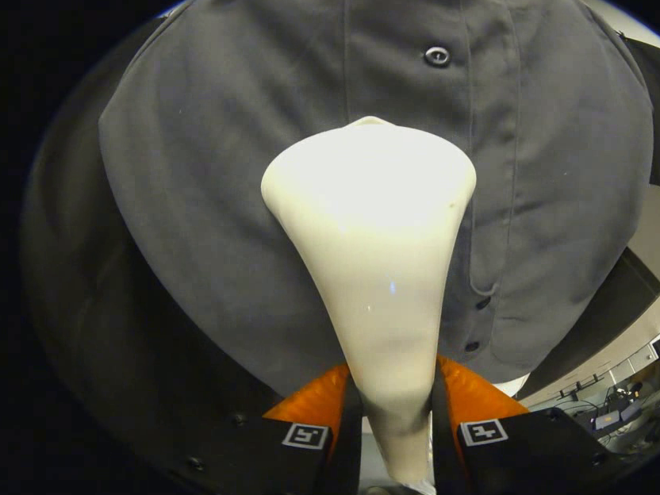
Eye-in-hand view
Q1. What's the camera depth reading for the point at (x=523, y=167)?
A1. Roughly 0.122 m from the viewpoint.

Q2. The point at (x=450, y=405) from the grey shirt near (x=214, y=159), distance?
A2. Approximately 0.180 m.

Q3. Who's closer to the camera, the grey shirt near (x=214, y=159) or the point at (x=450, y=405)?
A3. The point at (x=450, y=405) is closest.

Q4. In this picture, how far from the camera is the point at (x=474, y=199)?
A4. It's about 0.136 m away.

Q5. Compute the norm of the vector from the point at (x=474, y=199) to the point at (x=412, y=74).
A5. About 0.092 m.

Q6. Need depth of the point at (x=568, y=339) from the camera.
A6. Somewhere near 0.257 m.

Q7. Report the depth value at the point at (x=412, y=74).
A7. The point at (x=412, y=74) sits about 0.099 m away.

